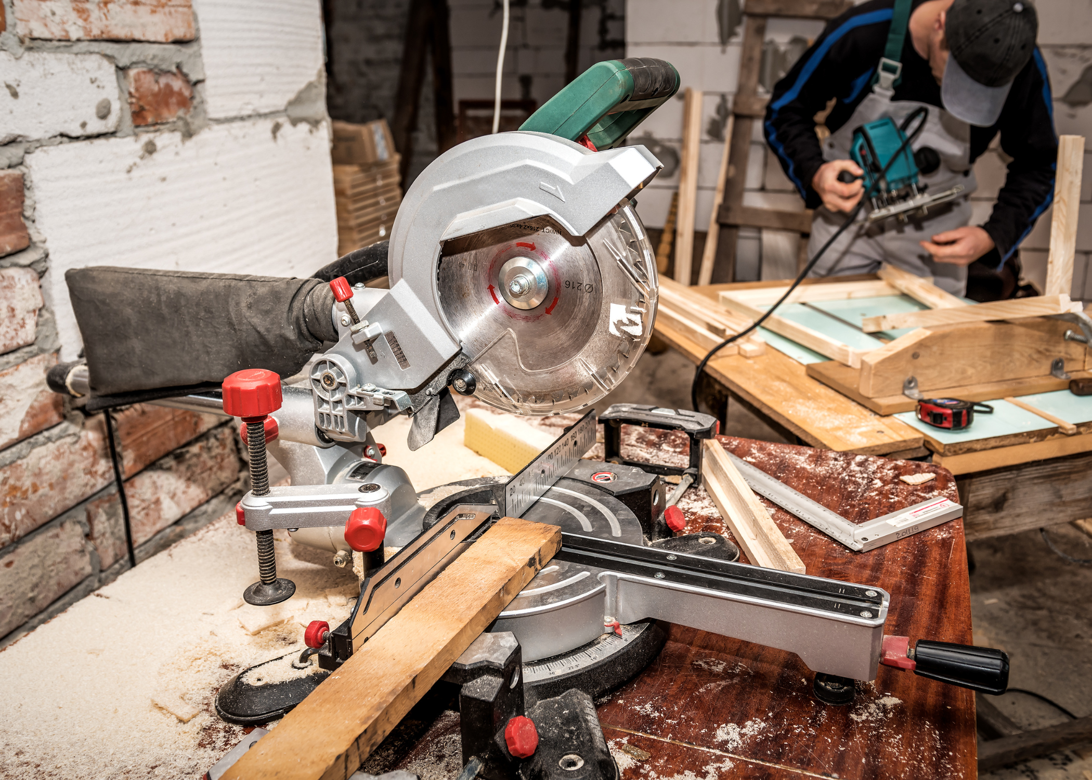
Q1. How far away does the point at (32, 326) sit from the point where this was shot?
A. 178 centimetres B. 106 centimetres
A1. B. 106 centimetres

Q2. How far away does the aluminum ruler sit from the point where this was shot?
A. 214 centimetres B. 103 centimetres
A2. B. 103 centimetres

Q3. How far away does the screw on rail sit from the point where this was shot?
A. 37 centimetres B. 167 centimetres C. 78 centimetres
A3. C. 78 centimetres

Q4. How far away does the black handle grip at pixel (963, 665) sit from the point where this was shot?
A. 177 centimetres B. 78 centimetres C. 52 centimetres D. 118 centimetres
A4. B. 78 centimetres

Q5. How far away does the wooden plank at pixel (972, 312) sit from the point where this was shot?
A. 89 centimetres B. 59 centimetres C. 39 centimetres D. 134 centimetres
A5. D. 134 centimetres

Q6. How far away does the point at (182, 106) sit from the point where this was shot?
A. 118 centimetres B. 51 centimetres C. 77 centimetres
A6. A. 118 centimetres

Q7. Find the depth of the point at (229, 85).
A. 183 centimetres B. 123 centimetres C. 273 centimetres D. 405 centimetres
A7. B. 123 centimetres

